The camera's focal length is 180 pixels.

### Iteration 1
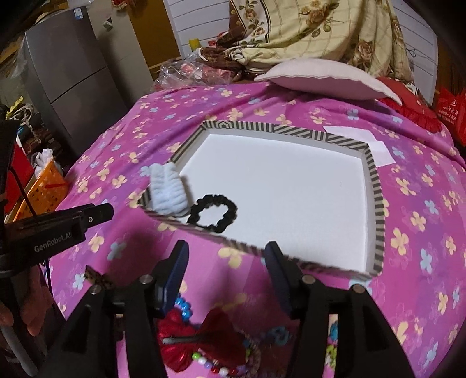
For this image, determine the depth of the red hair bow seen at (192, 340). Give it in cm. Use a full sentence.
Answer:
In camera coordinates, the red hair bow seen at (192, 340) has a depth of 12.9 centimetres.

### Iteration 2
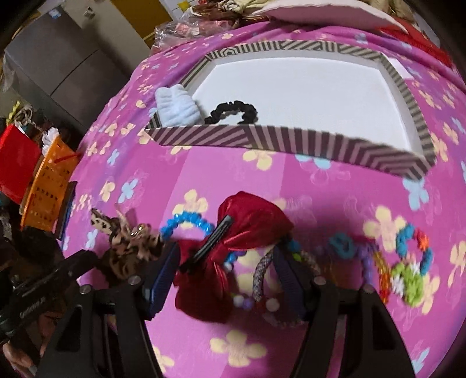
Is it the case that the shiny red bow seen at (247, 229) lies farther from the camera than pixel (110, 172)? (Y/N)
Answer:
N
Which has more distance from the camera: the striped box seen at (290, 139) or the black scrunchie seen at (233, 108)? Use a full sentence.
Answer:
From the camera's viewpoint, the farther of the black scrunchie seen at (233, 108) and the striped box seen at (290, 139) is the black scrunchie.
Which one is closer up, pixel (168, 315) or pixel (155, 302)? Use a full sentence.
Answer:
Of pixel (168, 315) and pixel (155, 302), the camera is closer to pixel (155, 302).
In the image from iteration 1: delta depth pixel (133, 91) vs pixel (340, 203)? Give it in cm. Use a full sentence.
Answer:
The additional distance from the camera to pixel (133, 91), beyond pixel (340, 203), is 110.8 centimetres.
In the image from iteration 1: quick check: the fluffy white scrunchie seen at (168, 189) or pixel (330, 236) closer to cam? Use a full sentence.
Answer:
In the depth comparison of the fluffy white scrunchie seen at (168, 189) and pixel (330, 236), the closer one is pixel (330, 236).

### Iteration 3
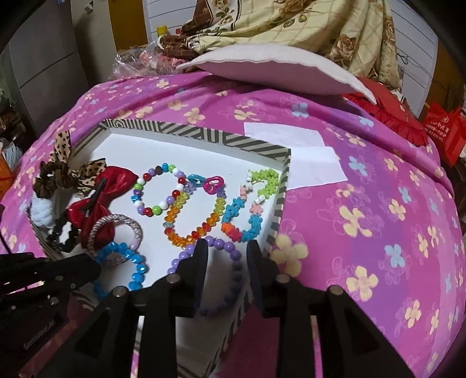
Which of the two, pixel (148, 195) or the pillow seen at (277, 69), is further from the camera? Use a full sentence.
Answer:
Between the pillow seen at (277, 69) and pixel (148, 195), the one that lies farther from the camera is the pillow seen at (277, 69).
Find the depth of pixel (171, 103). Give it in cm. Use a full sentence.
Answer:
Relative to the camera, pixel (171, 103) sits at a depth of 32.6 centimetres.
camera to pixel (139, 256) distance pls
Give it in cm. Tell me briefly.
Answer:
Along the camera's viewing axis, pixel (139, 256) is 14.5 centimetres out.
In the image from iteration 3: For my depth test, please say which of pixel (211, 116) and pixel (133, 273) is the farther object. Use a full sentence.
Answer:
Comparing pixel (133, 273) and pixel (211, 116), the more distant object is pixel (211, 116).
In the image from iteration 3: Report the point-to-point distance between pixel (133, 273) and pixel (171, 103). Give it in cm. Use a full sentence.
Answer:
The real-world distance between pixel (133, 273) and pixel (171, 103) is approximately 33.1 centimetres.
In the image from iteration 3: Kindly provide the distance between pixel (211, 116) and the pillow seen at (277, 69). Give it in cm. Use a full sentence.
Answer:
A string stretched from pixel (211, 116) to the pillow seen at (277, 69) would measure 16.9 centimetres.
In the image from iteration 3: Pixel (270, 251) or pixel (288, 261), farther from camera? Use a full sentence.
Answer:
Out of pixel (270, 251) and pixel (288, 261), the one further from the camera is pixel (288, 261).
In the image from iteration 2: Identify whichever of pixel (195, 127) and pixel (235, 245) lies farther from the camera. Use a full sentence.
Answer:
Comparing how far pixel (195, 127) and pixel (235, 245) are from the camera, the farther is pixel (195, 127).
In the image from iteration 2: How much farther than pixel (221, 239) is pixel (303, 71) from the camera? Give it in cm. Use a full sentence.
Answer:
Measured from the camera, pixel (303, 71) sits behind pixel (221, 239) by 7.4 centimetres.
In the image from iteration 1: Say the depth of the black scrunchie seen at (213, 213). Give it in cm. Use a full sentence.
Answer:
The estimated depth of the black scrunchie seen at (213, 213) from the camera is 25.0 centimetres.
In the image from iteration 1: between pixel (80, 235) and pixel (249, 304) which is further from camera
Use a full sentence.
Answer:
Between pixel (249, 304) and pixel (80, 235), the one that lies farther from the camera is pixel (249, 304).
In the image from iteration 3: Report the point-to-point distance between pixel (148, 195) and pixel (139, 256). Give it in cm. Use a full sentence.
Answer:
Pixel (139, 256) lies at a distance from pixel (148, 195) of about 7.7 centimetres.
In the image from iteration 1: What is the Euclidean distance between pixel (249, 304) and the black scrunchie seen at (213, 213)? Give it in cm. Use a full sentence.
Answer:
The estimated distance from the black scrunchie seen at (213, 213) to pixel (249, 304) is 13.3 centimetres.
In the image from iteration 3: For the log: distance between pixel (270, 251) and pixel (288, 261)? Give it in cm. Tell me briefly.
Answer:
The estimated distance from pixel (288, 261) to pixel (270, 251) is 4.6 centimetres.
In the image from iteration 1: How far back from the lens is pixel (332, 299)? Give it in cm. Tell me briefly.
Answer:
The camera's distance to pixel (332, 299) comes out to 6.2 centimetres.
